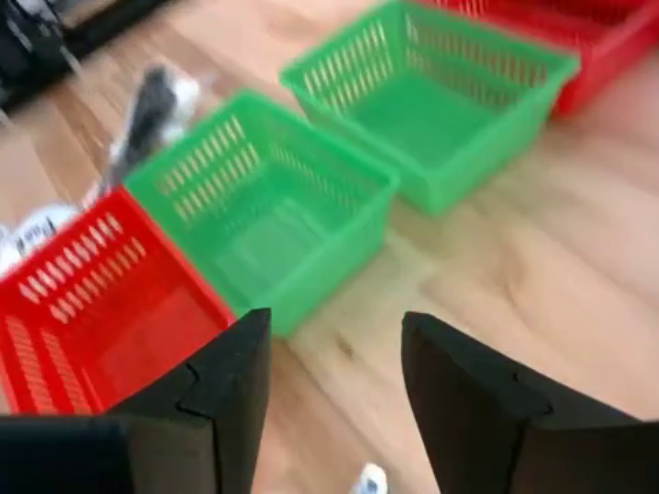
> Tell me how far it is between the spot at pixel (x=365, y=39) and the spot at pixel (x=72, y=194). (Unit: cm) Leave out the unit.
28.9
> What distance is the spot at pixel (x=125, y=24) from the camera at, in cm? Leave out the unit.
55.2
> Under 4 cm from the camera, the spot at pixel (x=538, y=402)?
no
